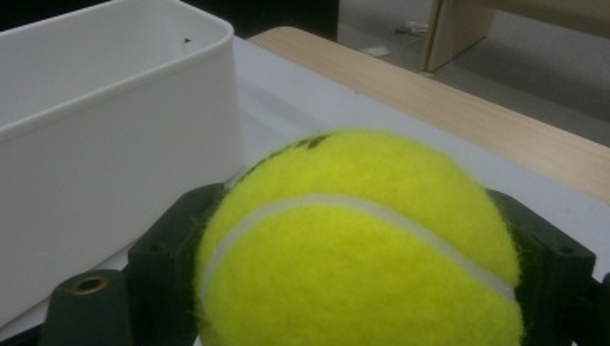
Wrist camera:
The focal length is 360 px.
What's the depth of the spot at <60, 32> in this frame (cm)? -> 20.8 cm
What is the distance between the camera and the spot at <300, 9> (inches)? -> 51.3 in
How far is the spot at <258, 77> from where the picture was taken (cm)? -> 34.4 cm
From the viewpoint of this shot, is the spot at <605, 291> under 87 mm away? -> yes
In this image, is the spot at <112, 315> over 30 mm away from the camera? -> yes
